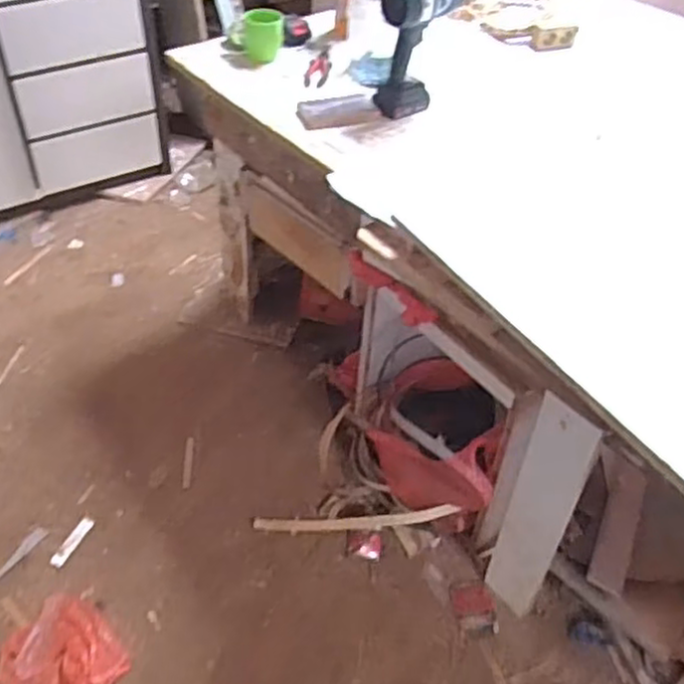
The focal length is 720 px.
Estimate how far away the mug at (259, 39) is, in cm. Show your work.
Edges: (255, 8), (256, 65)
Actual span ≈ 13.0 cm
Apparent span = √((256 - 255)² + (65 - 8)²) = 57 px
Depth = focal length × actual span / apparent span = 720 × 13.0 / 57 = 164.2 cm
